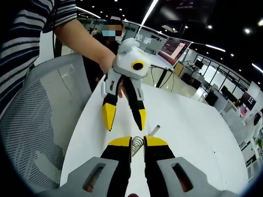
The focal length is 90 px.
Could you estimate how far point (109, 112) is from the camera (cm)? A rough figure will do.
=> 16 centimetres
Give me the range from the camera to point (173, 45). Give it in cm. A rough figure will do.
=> 60 centimetres
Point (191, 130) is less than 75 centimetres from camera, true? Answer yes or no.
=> yes
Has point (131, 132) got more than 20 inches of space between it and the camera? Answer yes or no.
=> no
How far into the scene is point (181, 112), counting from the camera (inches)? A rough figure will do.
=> 18 inches
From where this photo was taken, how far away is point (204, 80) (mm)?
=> 3966 millimetres
